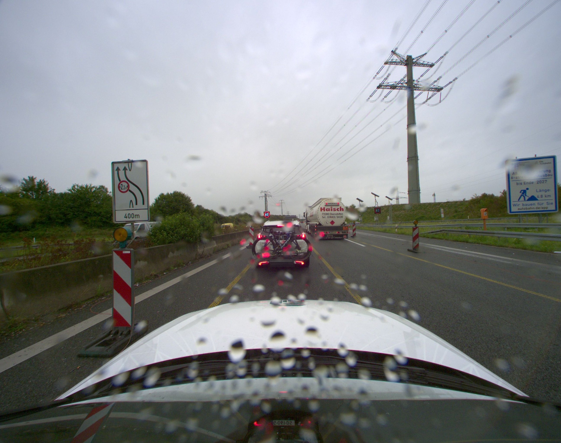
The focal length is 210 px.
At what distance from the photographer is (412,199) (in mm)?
74958

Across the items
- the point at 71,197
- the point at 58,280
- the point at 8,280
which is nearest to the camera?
the point at 8,280

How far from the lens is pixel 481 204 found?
47.8 metres

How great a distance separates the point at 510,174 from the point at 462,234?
22.3 ft

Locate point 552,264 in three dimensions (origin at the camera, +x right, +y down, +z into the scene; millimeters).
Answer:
(8506, 1369, 6659)

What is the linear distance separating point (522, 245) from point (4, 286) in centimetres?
1729

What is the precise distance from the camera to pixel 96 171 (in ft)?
21.6

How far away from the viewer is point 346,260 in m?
8.08

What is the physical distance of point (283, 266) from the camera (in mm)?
5675

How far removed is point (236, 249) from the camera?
1168cm

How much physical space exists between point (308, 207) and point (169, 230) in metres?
21.8

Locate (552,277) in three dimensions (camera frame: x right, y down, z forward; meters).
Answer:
(6.66, 1.41, 5.21)

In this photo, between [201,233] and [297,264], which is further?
[201,233]

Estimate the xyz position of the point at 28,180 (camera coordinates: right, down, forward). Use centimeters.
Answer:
(-5651, -867, 4638)

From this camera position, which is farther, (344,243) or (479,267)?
(344,243)

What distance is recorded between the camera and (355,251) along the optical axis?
1022 cm

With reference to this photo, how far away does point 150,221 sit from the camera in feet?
22.7

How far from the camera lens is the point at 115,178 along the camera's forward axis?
22.8 ft

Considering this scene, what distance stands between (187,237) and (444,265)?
900 centimetres

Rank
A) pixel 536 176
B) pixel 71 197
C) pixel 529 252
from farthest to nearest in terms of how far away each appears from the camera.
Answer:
pixel 71 197, pixel 536 176, pixel 529 252

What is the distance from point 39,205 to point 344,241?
199 ft

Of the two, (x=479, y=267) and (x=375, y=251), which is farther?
(x=375, y=251)

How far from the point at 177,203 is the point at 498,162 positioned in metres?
72.6
